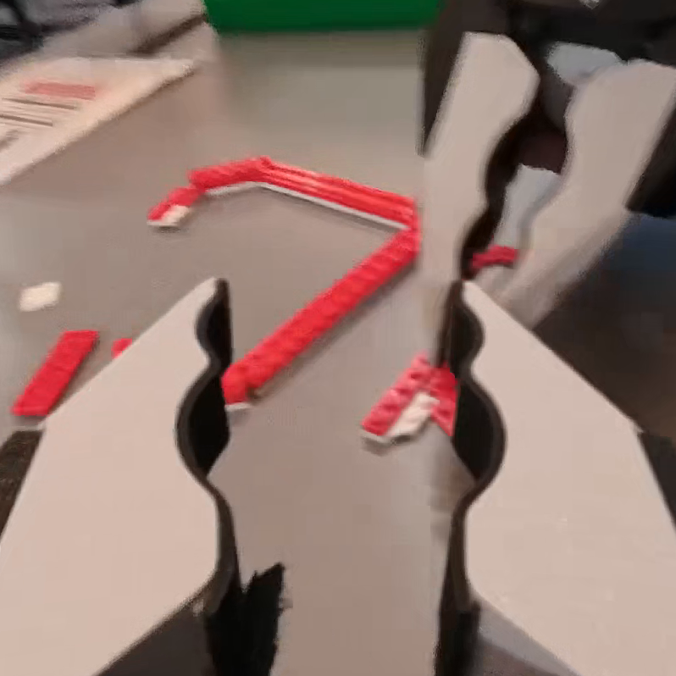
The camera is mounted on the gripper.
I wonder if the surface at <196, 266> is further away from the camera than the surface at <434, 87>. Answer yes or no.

yes

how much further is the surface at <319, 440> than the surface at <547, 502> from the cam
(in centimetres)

15.0 cm

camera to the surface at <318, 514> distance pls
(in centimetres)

20.9 cm

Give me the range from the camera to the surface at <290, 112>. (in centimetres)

46.2 cm

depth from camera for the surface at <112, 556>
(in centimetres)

7.5 cm

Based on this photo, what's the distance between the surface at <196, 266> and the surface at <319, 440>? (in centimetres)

14.0 cm

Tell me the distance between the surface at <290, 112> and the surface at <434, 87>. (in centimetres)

26.3 cm

